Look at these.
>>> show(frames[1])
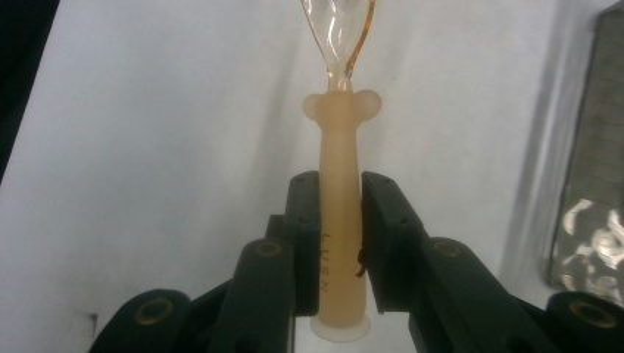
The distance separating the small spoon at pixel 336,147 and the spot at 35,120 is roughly 12.0 centimeters.
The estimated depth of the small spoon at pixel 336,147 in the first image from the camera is 9.4 centimeters.
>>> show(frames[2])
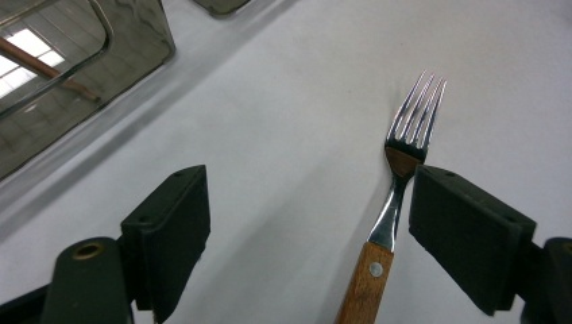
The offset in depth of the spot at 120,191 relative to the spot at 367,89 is -3.9 centimeters.
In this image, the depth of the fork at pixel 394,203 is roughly 15.1 centimeters.
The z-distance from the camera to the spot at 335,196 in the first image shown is 9.1 centimeters.
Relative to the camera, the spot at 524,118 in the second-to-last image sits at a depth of 16.1 centimeters.
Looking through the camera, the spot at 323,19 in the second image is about 20.4 centimeters away.
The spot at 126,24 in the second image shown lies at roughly 13.8 centimeters from the camera.
